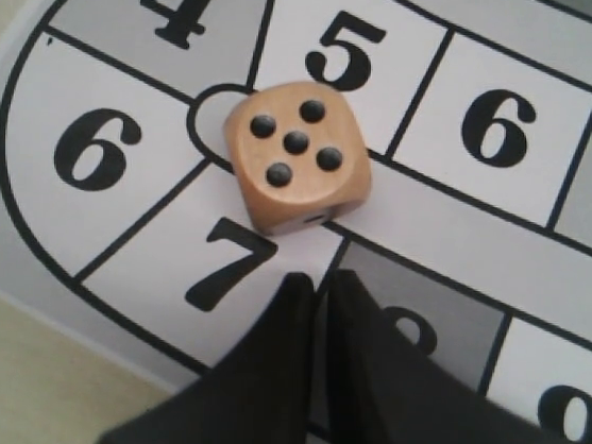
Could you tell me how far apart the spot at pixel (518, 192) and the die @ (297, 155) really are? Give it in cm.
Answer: 6.7 centimetres
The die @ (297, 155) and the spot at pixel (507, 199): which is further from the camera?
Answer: the spot at pixel (507, 199)
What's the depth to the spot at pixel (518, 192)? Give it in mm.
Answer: 142 millimetres
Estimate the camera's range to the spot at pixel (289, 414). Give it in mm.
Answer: 69 millimetres
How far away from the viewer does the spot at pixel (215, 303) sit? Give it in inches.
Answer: 5.3 inches
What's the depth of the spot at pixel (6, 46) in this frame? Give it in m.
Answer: 0.143 metres
